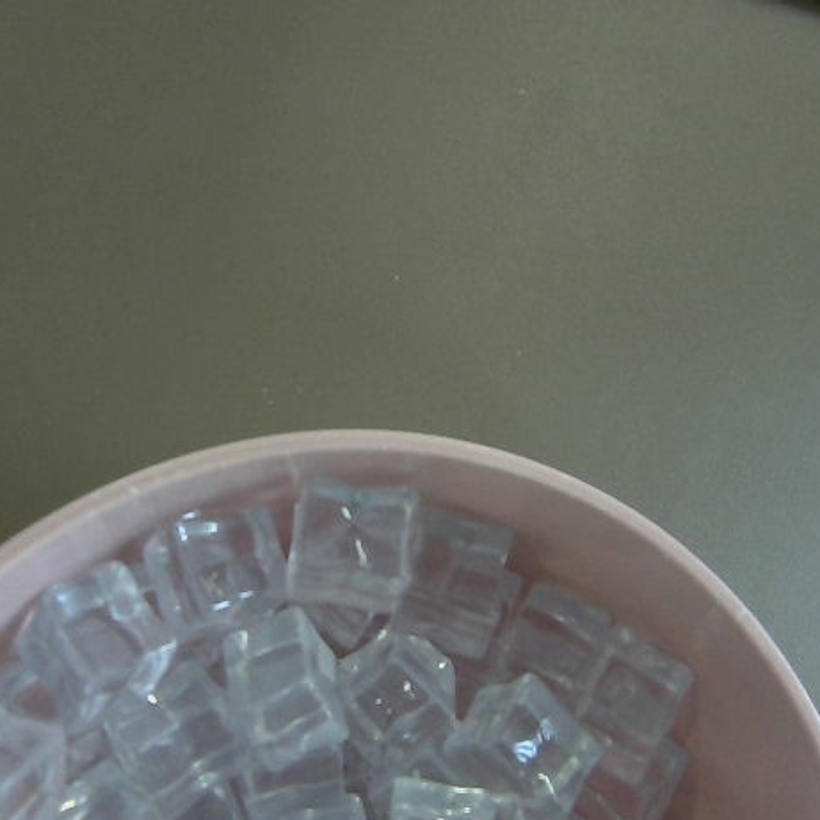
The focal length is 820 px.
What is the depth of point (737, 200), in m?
0.283
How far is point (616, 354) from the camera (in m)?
0.267
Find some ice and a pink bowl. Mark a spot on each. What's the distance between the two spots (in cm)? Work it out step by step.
Ice: pixel (354, 543), depth ≈ 17.0 cm
Pink bowl: pixel (765, 787), depth ≈ 17.2 cm
Difference across the image ≈ 10.0 cm
Depth difference = 17.2 − 17.0 = 0.2 cm
Distance = √(difference across the image² + depth difference²) = √(10.0² + 0.2²) = 10.0 cm
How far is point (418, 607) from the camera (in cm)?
18.0
